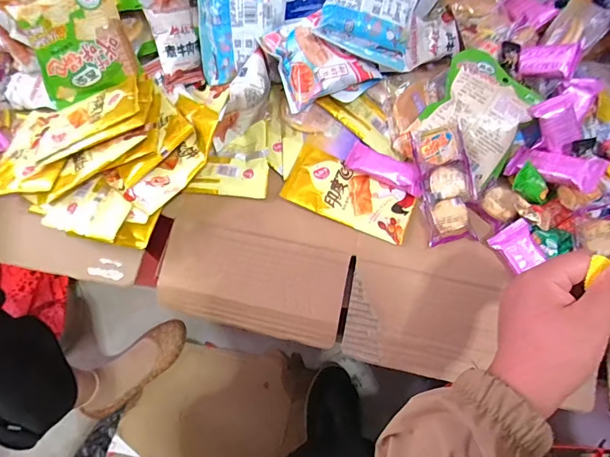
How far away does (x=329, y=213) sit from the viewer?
0.465m

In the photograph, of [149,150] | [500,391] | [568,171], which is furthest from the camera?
[149,150]

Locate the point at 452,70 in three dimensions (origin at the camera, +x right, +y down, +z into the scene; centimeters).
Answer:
(18.0, -19.2, 47.6)

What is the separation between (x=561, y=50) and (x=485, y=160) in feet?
0.480

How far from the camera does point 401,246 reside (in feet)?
1.474

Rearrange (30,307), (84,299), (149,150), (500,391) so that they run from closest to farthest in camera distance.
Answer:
(500,391) → (149,150) → (30,307) → (84,299)

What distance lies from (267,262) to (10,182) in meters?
0.333

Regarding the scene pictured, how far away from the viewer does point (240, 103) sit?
0.470 meters

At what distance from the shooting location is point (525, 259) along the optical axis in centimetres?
41.7

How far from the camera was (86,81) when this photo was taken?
518 mm

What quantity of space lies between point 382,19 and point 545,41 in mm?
230

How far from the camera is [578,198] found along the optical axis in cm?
42.1

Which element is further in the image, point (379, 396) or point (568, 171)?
point (379, 396)

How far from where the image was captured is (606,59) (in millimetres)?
518

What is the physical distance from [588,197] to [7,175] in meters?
0.678

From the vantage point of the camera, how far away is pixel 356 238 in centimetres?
45.6

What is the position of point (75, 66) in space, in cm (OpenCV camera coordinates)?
(-28.9, -20.4, 50.4)

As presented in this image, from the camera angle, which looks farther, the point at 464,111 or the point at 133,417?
the point at 133,417

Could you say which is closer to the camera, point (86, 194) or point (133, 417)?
point (86, 194)

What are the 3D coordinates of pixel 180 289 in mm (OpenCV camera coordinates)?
(-148, 73, 469)

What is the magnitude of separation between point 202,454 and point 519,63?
2.853ft

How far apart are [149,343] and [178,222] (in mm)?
488

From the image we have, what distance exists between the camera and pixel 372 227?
0.458 m
